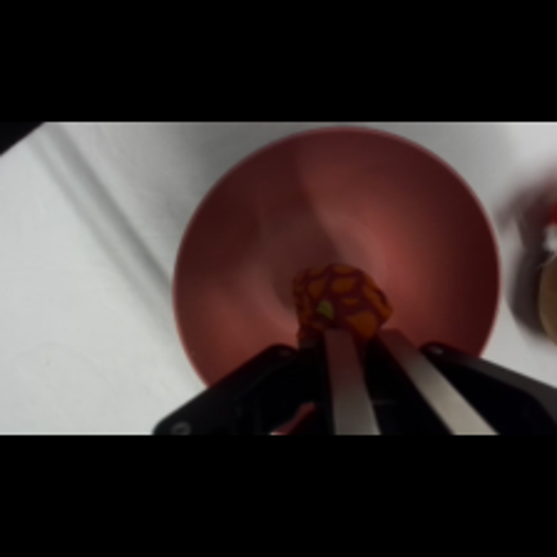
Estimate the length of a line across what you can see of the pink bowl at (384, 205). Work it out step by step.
Actual span ≈ 16.3 cm
Edge pixels: (178, 267), (491, 232)
Span in pixels = sqrt((491 - 178)^2 + (267 - 232)^2) = 315 px
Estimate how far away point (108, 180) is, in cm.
20.4
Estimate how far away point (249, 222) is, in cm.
19.7
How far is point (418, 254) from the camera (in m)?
0.20
